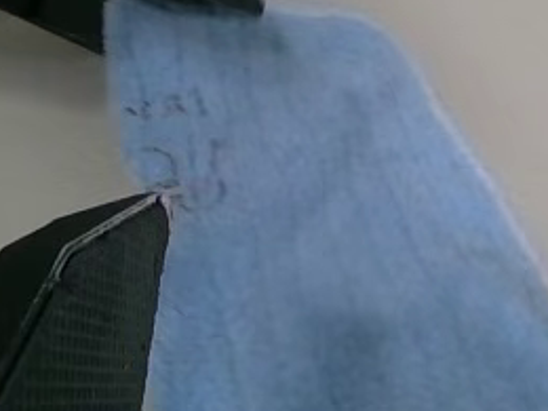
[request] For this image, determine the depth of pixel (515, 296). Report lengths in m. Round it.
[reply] 0.22
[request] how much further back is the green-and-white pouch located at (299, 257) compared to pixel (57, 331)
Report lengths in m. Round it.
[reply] not in frame
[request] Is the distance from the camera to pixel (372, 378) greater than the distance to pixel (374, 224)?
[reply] no
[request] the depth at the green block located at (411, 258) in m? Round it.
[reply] can't see any green block
